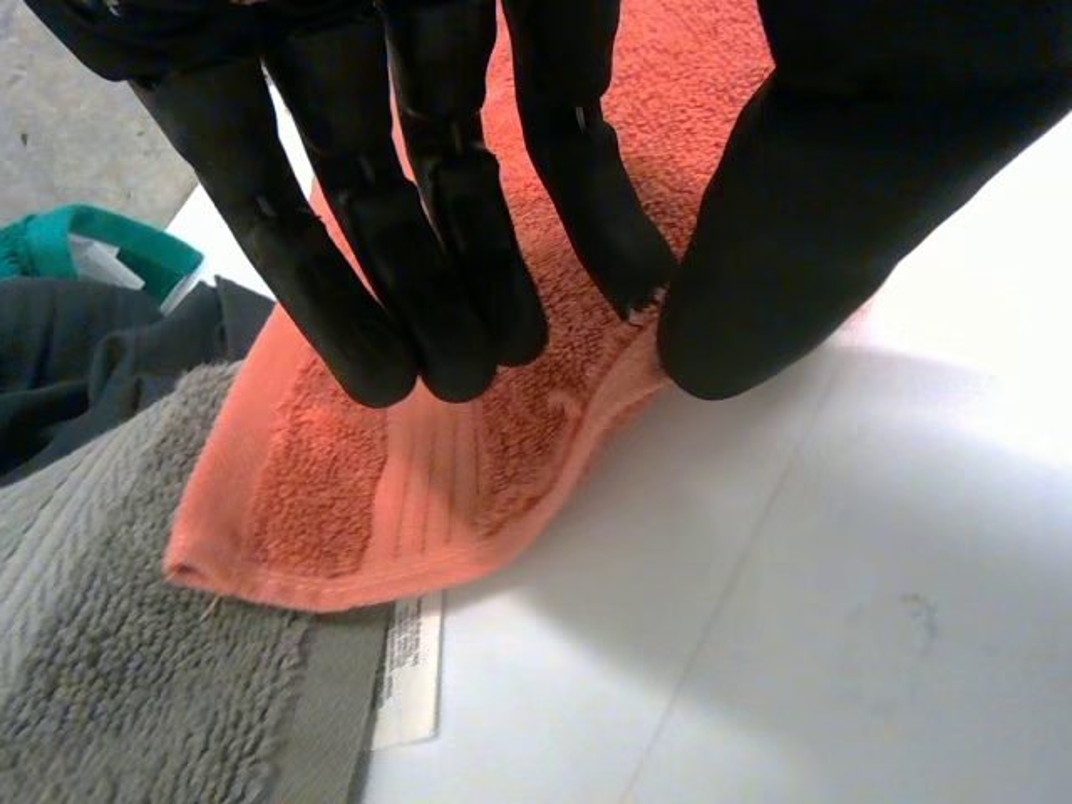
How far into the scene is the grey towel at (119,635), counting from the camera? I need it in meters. 0.132 meters
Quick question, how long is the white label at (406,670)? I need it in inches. 1.2 inches
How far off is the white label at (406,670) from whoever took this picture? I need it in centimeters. 14.2 centimeters
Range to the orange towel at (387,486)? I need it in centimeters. 15.4 centimeters
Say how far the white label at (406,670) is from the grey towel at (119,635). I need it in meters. 0.058 meters
